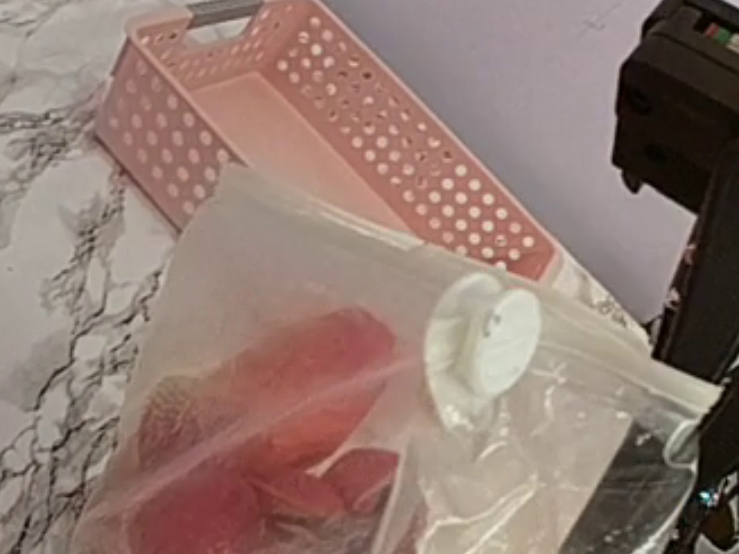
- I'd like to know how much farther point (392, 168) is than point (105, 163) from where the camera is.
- about 5.5 inches
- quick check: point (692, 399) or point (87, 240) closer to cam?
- point (692, 399)
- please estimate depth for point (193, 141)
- about 16.5 inches
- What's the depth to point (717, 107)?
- about 4.9 inches
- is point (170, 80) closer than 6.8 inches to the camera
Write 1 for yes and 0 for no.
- 0
